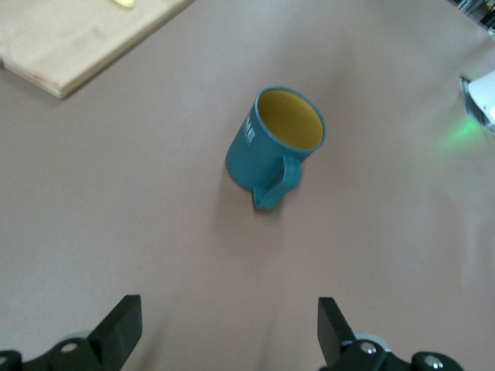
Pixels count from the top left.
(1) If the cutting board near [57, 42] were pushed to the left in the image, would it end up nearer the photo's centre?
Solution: no
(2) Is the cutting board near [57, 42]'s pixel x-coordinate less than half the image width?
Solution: yes
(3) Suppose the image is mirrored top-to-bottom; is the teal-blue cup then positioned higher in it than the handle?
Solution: no
